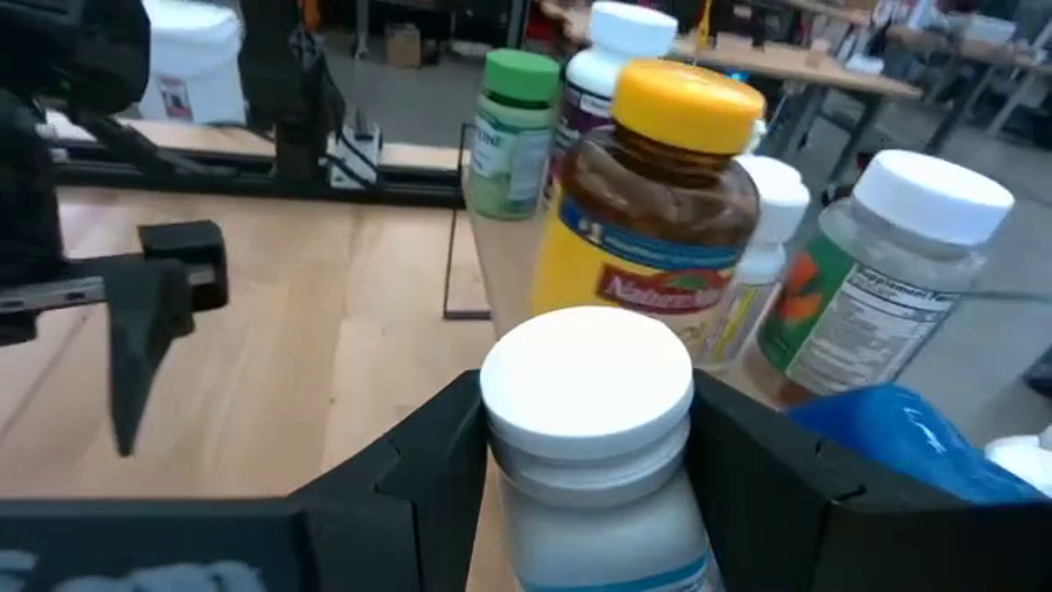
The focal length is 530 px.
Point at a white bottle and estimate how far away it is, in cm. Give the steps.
Pixel: (585, 379)
Endpoints: (501, 466), (685, 443)
Size in pixels = sqrt((685 - 501)^2 + (466 - 443)^2) = 185 px
Physical size ≈ 3.0 cm
Distance from the camera = focal length * physical size / size in pixels = 530 * 3.0 / 185 = 8.6 cm
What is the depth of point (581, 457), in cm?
8.0
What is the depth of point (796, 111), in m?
3.014
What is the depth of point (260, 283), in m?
0.478
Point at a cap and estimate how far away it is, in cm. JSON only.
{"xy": [947, 204], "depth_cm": 19.3}
